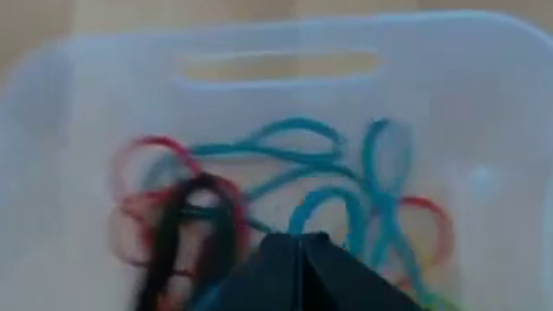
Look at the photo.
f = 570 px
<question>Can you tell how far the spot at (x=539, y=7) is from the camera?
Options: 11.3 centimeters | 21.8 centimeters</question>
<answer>21.8 centimeters</answer>
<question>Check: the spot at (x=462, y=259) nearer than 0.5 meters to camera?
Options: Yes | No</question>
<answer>Yes</answer>
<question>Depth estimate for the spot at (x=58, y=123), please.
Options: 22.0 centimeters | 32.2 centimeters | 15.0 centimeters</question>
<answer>22.0 centimeters</answer>
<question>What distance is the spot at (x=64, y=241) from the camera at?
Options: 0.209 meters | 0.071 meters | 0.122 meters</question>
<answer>0.209 meters</answer>
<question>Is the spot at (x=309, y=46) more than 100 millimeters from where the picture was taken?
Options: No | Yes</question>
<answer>Yes</answer>
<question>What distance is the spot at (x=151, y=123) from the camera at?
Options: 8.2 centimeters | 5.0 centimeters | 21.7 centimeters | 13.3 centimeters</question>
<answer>21.7 centimeters</answer>
